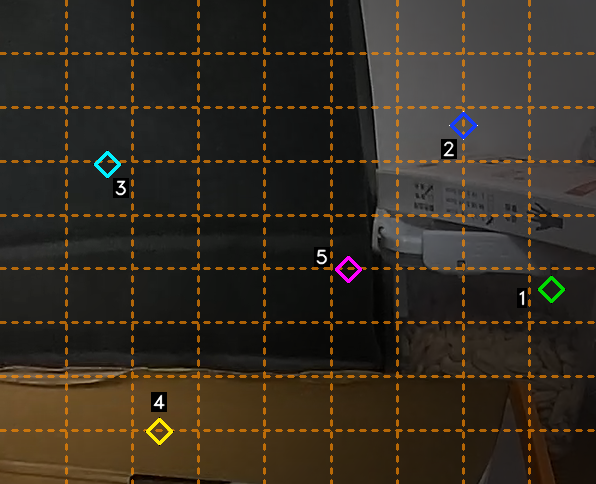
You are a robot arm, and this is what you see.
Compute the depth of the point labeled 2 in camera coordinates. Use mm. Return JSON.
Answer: {"answer_mm": 386}
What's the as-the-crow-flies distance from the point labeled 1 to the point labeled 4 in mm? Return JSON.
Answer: {"answer_mm": 201}
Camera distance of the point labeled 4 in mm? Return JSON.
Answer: {"answer_mm": 307}
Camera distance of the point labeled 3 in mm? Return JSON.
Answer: {"answer_mm": 308}
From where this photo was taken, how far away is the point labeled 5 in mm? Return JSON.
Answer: {"answer_mm": 295}
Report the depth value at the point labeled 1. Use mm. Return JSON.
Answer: {"answer_mm": 296}
